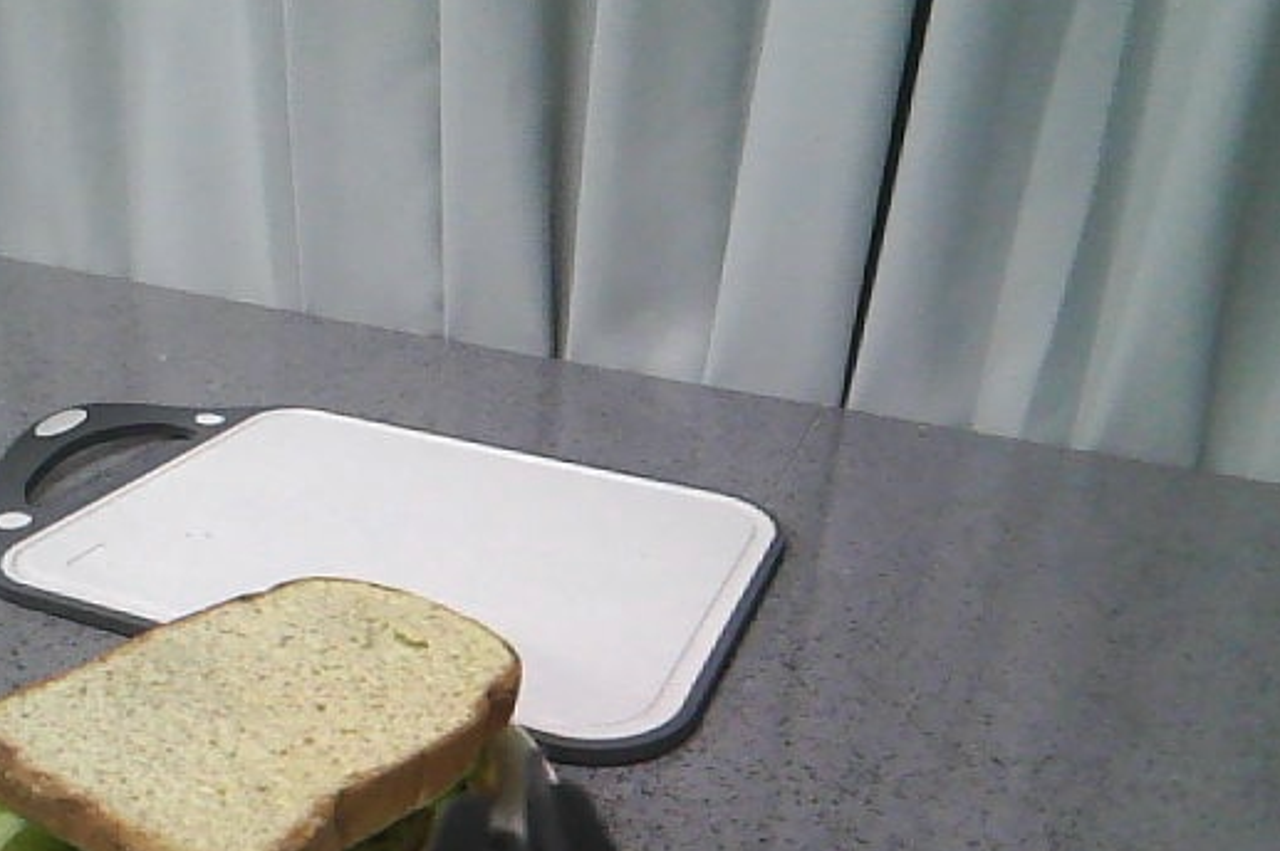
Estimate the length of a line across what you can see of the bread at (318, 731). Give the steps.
Real span ≈ 13.9 cm
Endpoints: (72, 844), (507, 645)
Span in pixels = √((507 − 72)² + (844 − 645)²) = 478 px
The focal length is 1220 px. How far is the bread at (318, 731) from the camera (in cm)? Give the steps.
Depth = focal length × real span / span in pixels = 1220 × 13.9 / 478 = 35.5 cm
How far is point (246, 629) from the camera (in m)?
0.384
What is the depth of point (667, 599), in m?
0.526
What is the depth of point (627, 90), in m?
0.745
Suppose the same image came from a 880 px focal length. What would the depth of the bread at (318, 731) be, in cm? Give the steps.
Depth = focal length × real span / span in pixels = 880 × 13.9 / 478 = 25.6 cm
